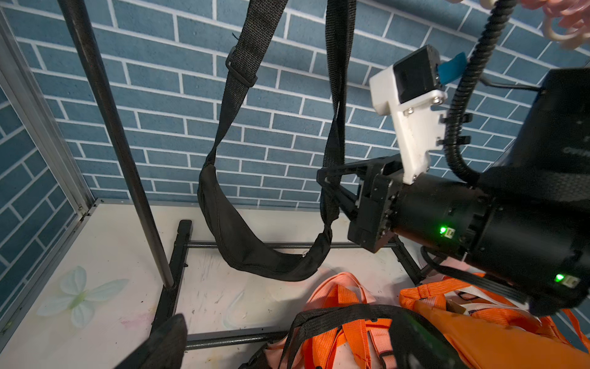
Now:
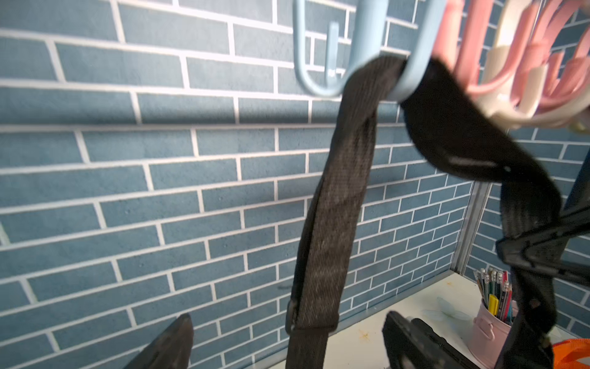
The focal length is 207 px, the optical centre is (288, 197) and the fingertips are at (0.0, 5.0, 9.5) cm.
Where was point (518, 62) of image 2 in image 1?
out of view
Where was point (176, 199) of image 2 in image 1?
[231, 36]
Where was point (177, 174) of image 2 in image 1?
[236, 11]
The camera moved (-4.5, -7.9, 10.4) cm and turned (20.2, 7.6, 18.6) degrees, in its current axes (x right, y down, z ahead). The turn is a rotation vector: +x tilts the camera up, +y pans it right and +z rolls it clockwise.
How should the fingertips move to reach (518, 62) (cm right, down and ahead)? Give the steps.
In image 1: out of view, so can't triangulate
Estimated depth ≈ 11.3 cm
Right of the camera ≈ 12.6 cm
Down from the camera ≈ -6.9 cm
From the fingertips = (right, down, depth) − fingertips = (12.6, -6.9, 11.3) − (0.0, 5.0, 9.5) = (12.6, -11.9, 1.8) cm
If I closed now, would that point be between the fingertips? no
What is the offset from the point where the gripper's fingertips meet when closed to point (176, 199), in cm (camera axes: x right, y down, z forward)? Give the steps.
In image 1: (231, 36)
Lens distortion: small, but non-square pixels can throw off triangulation
Estimated depth ≈ 30.3 cm
Right of the camera = (x − centre x) × depth / focal length = (176 − 288) × 30.3 / 207 = -16.4 cm
Down from the camera = (y − centre y) × depth / focal length = (199 − 197) × 30.3 / 207 = 0.3 cm
From the fingertips = (right, down, depth) − fingertips = (-16.4, 0.3, 30.3) − (0.0, 5.0, 9.5) = (-16.4, -4.7, 20.8) cm
If I closed now, would that point be between the fingertips? no
